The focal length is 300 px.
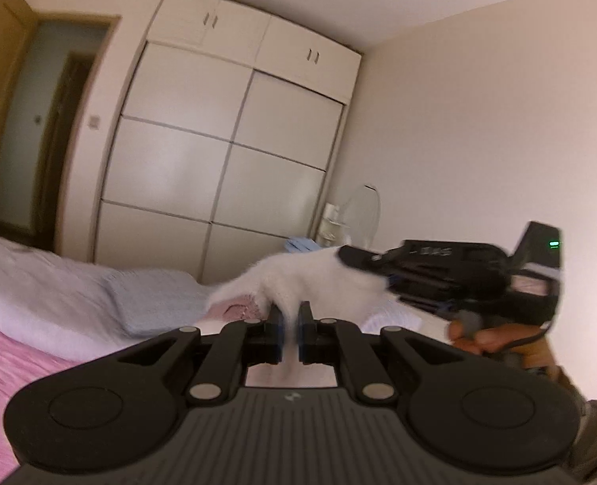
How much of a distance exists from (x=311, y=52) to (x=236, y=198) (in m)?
1.378

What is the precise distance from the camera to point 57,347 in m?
0.615

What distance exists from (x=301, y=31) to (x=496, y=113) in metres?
1.699

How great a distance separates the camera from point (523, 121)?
100.5cm

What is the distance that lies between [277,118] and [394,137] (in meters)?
0.907

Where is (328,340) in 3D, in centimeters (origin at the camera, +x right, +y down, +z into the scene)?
(1.1, 3.6, 10.3)

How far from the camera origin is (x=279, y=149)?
2.193m

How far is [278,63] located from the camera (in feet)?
6.542

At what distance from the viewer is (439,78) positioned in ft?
4.860

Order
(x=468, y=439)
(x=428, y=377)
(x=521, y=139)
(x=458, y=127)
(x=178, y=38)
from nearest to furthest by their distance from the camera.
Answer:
(x=468, y=439), (x=428, y=377), (x=521, y=139), (x=458, y=127), (x=178, y=38)

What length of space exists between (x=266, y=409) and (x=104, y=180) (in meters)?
2.209

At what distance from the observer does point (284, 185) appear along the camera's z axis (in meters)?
2.276

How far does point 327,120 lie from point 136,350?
96.95 inches

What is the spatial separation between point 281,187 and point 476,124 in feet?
4.896

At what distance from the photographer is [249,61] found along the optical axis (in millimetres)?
1911

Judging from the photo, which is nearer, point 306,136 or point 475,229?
point 475,229

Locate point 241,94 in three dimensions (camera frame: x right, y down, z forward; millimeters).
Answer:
(-423, -1104, 1971)

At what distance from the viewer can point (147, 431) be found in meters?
0.044

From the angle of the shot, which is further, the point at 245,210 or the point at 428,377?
the point at 245,210

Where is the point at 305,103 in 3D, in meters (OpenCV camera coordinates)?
(0.059, -1.115, 2.183)

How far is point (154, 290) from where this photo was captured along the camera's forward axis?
0.912 m

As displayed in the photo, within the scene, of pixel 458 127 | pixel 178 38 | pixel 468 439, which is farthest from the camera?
pixel 178 38

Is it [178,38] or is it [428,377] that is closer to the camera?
[428,377]
